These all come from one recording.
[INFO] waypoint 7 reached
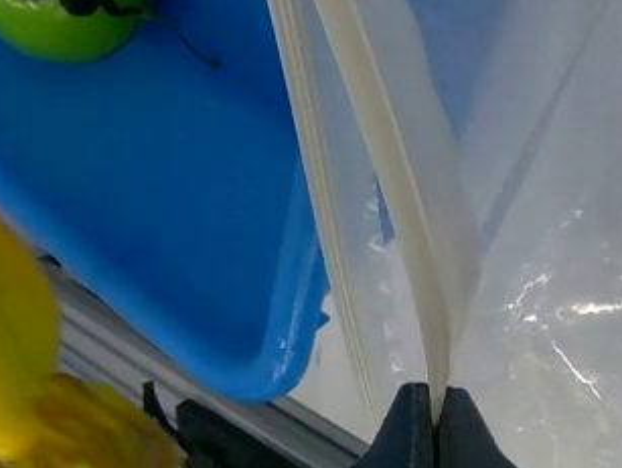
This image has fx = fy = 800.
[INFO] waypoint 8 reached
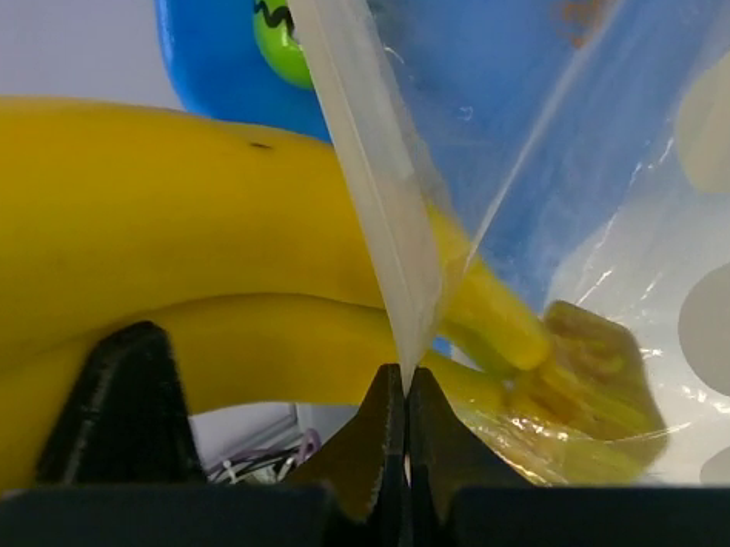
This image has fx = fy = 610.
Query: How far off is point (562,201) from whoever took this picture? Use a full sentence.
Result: The range from the camera to point (562,201) is 276 mm.
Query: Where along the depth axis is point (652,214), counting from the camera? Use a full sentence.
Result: The distance from the camera to point (652,214) is 261 mm.
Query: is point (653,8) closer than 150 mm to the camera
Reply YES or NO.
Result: NO
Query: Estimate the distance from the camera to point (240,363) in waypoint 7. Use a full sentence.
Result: The depth at point (240,363) in waypoint 7 is 289 mm.
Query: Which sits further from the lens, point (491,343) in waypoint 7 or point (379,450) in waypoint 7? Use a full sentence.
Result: Of point (379,450) in waypoint 7 and point (491,343) in waypoint 7, the one with the larger depth is point (491,343) in waypoint 7.
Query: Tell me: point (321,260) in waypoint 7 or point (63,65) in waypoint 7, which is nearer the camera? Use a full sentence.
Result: Of point (321,260) in waypoint 7 and point (63,65) in waypoint 7, nearest the camera position is point (321,260) in waypoint 7.
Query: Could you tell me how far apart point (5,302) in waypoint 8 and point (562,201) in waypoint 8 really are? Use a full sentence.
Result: A string stretched from point (5,302) in waypoint 8 to point (562,201) in waypoint 8 would measure 235 mm.
